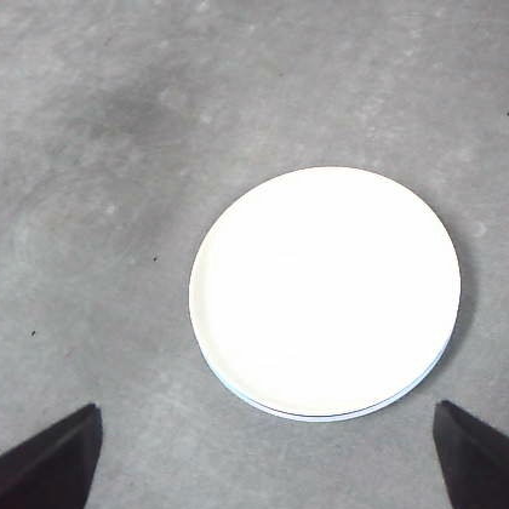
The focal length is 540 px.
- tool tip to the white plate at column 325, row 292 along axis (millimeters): 301
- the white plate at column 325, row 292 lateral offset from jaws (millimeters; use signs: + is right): 46
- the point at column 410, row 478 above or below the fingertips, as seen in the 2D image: below
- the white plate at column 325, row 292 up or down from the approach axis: down
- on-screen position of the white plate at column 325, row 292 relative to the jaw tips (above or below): above
